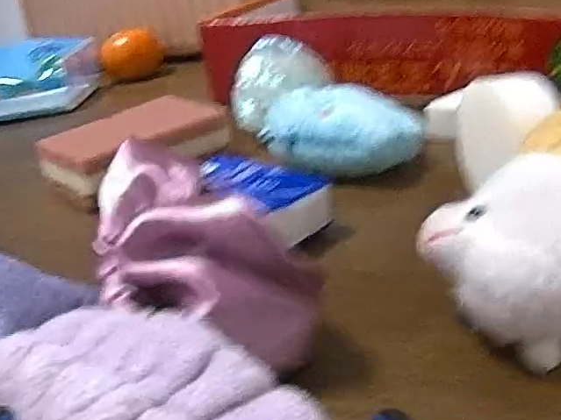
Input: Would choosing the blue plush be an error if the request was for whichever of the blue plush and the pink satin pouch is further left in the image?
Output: yes
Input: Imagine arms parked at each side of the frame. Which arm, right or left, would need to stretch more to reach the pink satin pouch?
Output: right
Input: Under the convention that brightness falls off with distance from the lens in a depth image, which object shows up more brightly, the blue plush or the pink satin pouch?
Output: the pink satin pouch
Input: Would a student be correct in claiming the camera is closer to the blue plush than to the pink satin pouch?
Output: no
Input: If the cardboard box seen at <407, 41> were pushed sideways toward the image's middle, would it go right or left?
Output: left
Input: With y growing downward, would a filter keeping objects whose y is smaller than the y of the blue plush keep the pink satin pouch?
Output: no
